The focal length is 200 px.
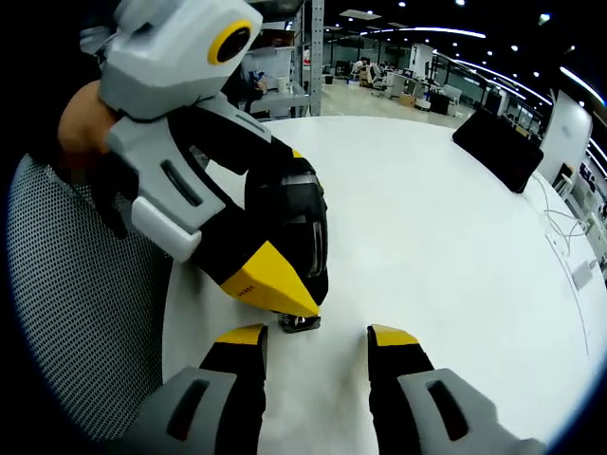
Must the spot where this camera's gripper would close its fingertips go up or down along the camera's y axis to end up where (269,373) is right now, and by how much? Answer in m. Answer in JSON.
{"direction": "down", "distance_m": 0.032}

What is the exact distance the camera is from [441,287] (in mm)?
147

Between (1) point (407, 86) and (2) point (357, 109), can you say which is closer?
(2) point (357, 109)

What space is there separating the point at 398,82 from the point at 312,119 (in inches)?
207.91

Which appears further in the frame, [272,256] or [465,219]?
[465,219]

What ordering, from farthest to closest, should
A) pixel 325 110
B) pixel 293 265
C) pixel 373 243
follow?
pixel 325 110
pixel 373 243
pixel 293 265

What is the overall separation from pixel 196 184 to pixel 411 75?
240.47 inches

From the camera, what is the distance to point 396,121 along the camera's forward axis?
1.396 ft

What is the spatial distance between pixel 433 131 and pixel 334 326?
53.5 centimetres

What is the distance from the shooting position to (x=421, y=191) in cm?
23.2

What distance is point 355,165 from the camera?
10.51 inches

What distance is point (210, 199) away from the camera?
7.7 centimetres

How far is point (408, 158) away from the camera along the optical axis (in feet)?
0.95

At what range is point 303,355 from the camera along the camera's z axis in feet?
0.39

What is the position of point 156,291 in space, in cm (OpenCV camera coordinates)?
(-15.0, 5.6, 14.7)

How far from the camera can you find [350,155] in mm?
286

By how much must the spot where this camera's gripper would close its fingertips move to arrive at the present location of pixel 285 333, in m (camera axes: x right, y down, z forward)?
(-0.022, 0.008, 0.003)

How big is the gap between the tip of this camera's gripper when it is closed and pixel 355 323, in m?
0.03

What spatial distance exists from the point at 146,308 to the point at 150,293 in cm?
1.6

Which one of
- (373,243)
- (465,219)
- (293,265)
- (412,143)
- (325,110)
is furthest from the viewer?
(325,110)

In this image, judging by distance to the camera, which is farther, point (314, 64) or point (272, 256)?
point (314, 64)

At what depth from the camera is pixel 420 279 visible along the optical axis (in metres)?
0.15

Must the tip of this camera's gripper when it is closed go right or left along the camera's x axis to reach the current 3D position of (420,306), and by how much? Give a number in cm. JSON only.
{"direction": "right", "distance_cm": 8.4}

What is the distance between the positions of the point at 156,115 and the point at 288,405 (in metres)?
0.18

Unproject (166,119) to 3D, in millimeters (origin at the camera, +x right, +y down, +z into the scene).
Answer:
(-71, -55, 68)

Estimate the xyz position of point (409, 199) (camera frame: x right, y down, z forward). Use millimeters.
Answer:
(118, -41, 221)

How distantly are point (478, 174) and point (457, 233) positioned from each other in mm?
220
